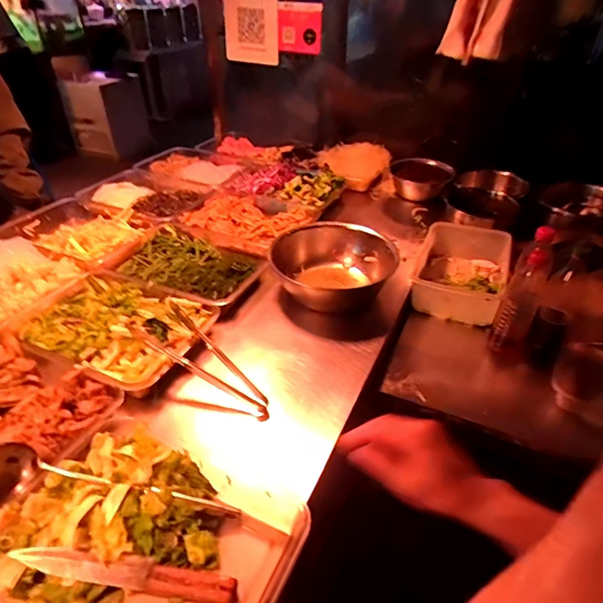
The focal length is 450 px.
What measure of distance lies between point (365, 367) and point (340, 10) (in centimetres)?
180.4

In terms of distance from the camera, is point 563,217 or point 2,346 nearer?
point 2,346

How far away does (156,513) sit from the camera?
1.860 feet

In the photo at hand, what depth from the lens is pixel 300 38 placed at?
4.544 feet

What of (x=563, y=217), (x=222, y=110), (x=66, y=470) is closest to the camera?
(x=66, y=470)

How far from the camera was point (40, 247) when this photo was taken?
105.0 cm

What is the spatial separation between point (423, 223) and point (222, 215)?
1.921 ft

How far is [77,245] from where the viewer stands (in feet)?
3.529

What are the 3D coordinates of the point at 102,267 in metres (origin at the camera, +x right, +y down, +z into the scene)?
(-0.455, -0.078, 1.024)

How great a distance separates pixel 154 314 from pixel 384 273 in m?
0.507

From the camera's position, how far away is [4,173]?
1236 mm

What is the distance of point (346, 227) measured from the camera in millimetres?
1079

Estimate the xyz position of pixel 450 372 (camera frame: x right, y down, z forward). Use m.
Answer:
(0.329, 0.158, 0.991)

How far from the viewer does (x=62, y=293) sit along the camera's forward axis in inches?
37.58

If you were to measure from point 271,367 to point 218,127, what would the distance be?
3.732ft

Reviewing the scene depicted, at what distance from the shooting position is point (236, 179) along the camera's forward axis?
4.497 ft

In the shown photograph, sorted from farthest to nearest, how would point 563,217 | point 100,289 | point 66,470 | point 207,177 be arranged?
point 207,177 → point 563,217 → point 100,289 → point 66,470

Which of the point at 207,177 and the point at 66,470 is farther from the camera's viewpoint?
the point at 207,177

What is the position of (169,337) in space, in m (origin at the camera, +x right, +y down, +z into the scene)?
(-0.241, 0.066, 0.819)

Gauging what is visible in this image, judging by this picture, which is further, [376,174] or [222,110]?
[222,110]

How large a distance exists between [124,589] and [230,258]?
692mm

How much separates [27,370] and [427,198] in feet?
3.639

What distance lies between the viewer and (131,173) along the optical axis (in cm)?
141.8
